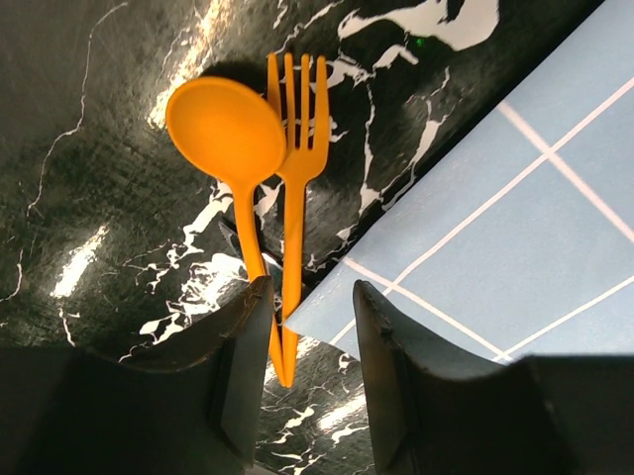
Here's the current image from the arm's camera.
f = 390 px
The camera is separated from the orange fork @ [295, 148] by 0.144 m.
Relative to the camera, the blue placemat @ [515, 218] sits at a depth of 0.157 m.
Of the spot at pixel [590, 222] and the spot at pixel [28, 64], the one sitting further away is the spot at pixel [590, 222].
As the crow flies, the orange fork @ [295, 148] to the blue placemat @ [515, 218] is 0.093 m.
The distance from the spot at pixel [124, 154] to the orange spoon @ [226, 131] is 0.050 m.
